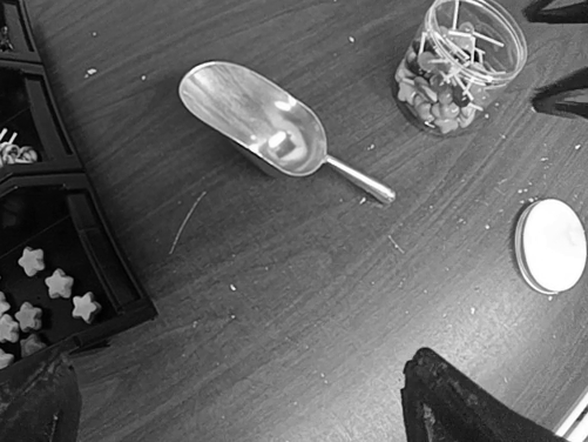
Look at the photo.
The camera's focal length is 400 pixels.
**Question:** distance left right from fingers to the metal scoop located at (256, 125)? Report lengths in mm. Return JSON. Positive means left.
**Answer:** {"left_mm": -11}

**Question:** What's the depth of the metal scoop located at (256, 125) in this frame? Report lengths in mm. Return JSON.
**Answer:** {"value_mm": 290}

